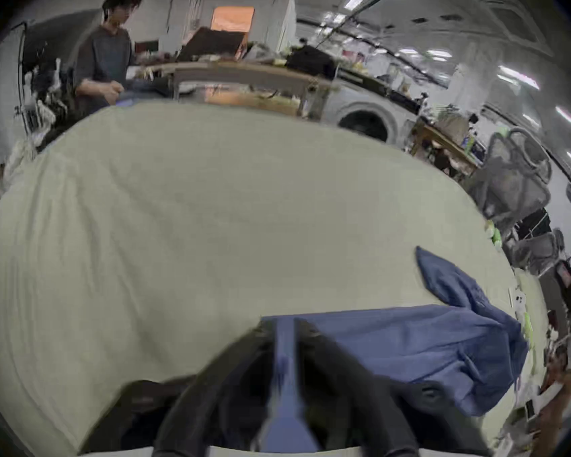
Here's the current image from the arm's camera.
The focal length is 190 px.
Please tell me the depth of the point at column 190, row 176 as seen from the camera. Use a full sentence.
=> From the viewpoint of this photo, the point at column 190, row 176 is 28.9 cm away.
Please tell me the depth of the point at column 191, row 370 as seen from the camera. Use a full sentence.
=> From the viewpoint of this photo, the point at column 191, row 370 is 12.7 cm away.
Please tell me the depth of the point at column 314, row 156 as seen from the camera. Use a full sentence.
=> From the viewpoint of this photo, the point at column 314, row 156 is 44.2 cm away.
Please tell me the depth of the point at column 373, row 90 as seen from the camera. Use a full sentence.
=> From the viewpoint of this photo, the point at column 373, row 90 is 81.6 cm away.
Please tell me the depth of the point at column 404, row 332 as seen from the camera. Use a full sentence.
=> From the viewpoint of this photo, the point at column 404, row 332 is 19.4 cm away.
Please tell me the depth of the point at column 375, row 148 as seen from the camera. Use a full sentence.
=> From the viewpoint of this photo, the point at column 375, row 148 is 65.0 cm away.
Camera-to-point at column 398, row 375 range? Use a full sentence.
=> In camera coordinates, the point at column 398, row 375 has a depth of 14.8 cm.
